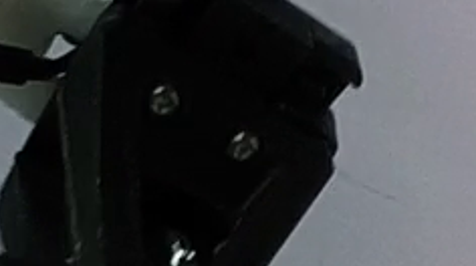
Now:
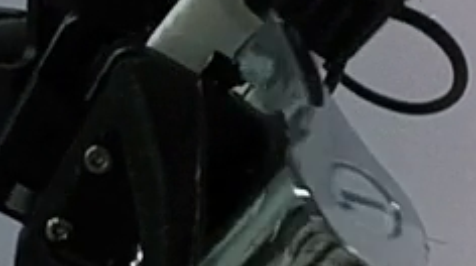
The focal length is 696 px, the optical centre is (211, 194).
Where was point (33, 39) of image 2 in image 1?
moved
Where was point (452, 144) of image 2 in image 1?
[412, 104]
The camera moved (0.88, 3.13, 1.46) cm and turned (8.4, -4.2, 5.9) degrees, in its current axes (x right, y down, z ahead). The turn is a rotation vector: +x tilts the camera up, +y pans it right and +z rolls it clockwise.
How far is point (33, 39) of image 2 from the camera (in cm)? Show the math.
Match in image 1: it moved, so can't triangulate
Depth by eye ≈ 26.5 cm
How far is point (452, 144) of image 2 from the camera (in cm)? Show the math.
Match in image 1: (412, 104)
Lens distortion: too large to triangulate
Depth by eye ≈ 59.2 cm
